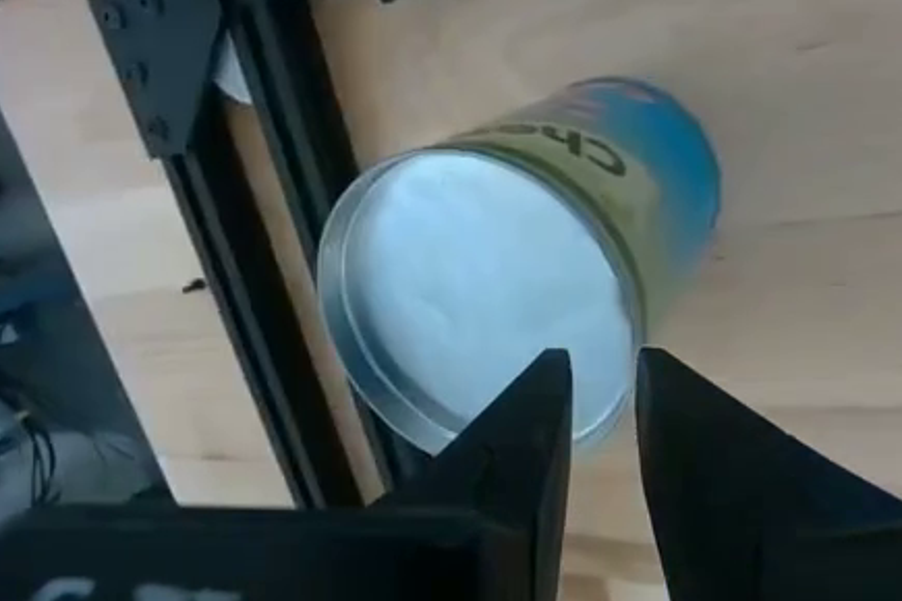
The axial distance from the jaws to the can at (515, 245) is 20 mm.
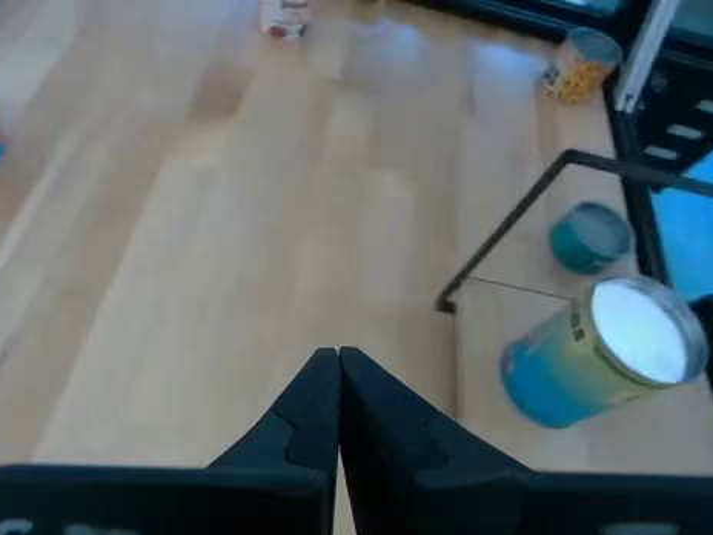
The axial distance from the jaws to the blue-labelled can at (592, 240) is 343 mm.
